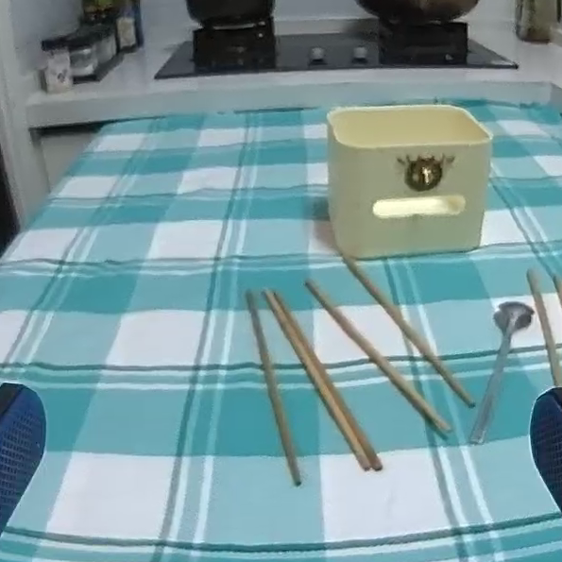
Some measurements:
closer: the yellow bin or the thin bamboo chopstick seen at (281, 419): the thin bamboo chopstick
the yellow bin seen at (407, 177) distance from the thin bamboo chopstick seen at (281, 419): 27.2 centimetres
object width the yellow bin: 16.3 centimetres
